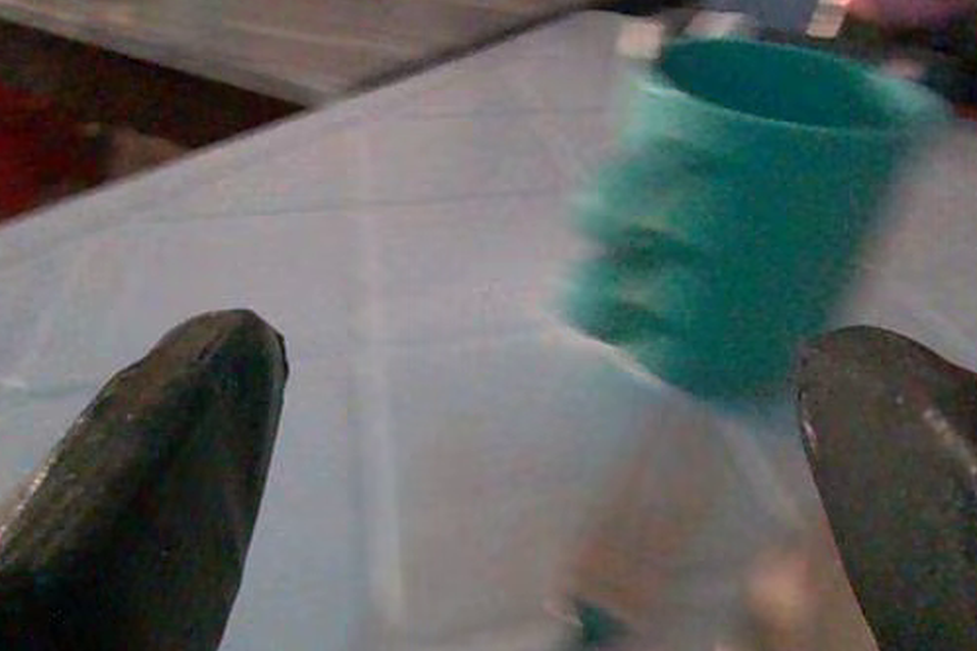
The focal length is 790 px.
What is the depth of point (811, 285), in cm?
20.2
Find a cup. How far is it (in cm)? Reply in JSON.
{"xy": [728, 218], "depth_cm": 19.4}
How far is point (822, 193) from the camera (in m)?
0.185
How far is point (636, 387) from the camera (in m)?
0.240
